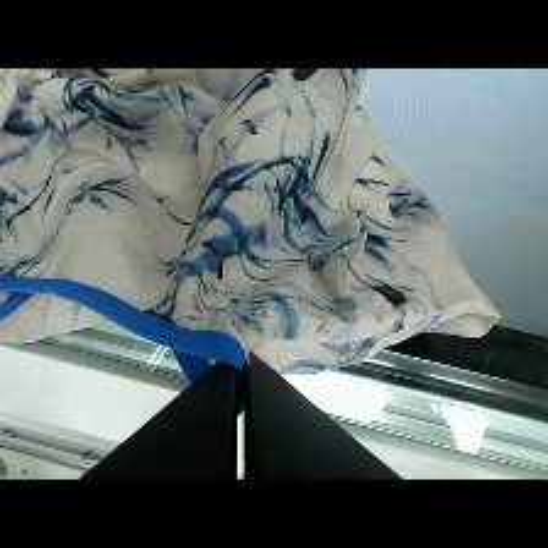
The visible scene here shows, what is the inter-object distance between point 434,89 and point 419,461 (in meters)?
0.260

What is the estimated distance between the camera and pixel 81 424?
48.0 centimetres

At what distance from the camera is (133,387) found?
0.458m

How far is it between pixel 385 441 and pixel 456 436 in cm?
5.1

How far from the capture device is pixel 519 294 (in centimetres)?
37.8

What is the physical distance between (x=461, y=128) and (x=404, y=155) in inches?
1.40

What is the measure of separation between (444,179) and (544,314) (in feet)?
0.379

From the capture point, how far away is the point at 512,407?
1.318ft

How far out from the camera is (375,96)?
1.150 feet

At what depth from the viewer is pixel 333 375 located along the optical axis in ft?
1.390

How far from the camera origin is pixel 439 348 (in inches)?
15.80

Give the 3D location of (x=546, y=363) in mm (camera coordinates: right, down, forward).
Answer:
(213, 41, 388)

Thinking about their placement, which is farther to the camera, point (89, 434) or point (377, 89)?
point (89, 434)

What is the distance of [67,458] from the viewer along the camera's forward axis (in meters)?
0.480

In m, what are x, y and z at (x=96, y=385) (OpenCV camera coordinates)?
(-0.116, 0.067, 0.464)

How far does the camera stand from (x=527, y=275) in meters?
0.372

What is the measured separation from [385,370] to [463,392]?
0.057 metres

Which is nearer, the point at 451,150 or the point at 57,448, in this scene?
the point at 451,150

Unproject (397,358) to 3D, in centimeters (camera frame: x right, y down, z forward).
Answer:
(11.7, 4.0, 41.0)

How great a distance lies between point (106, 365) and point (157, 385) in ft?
0.149
